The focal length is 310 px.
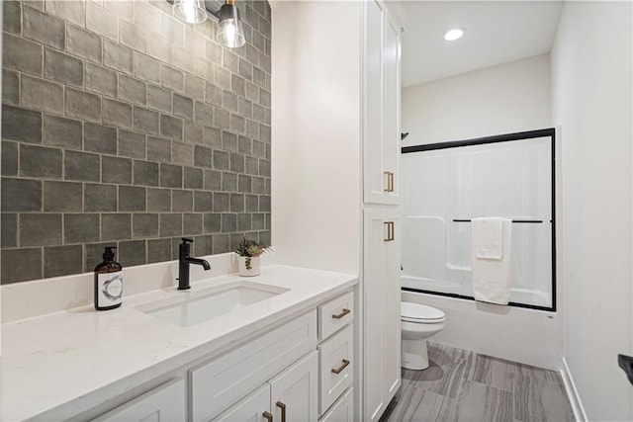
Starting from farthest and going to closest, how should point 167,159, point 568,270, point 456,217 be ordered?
point 456,217
point 568,270
point 167,159

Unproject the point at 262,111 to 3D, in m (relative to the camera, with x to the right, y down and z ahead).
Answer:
(-0.29, -0.54, 1.67)

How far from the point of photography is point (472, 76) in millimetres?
3078

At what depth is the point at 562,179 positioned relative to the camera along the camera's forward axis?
7.23 feet

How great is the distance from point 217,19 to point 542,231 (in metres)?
2.69

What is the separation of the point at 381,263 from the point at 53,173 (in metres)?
1.39

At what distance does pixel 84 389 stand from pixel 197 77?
1.20 meters

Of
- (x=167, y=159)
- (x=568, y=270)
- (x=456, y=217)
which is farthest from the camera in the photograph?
(x=456, y=217)

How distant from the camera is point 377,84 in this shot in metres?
1.59

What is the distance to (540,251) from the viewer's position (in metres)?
2.46

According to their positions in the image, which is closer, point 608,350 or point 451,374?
point 608,350

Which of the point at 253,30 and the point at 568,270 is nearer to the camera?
the point at 253,30

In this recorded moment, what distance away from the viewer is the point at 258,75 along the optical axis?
65.0 inches

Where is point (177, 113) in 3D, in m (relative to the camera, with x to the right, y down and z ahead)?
(-0.56, -0.40, 1.25)

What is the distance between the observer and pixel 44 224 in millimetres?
909

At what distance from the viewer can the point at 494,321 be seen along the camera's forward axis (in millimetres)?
2434

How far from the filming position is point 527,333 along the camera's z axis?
2301 mm

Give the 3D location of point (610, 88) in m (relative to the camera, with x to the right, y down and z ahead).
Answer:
(1.17, -0.49, 1.22)

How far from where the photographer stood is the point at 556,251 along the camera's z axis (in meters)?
2.28

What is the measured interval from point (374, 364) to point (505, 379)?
3.92 ft

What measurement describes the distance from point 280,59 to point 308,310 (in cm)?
136

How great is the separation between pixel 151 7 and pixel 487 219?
2.64m

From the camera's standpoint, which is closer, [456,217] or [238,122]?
[238,122]
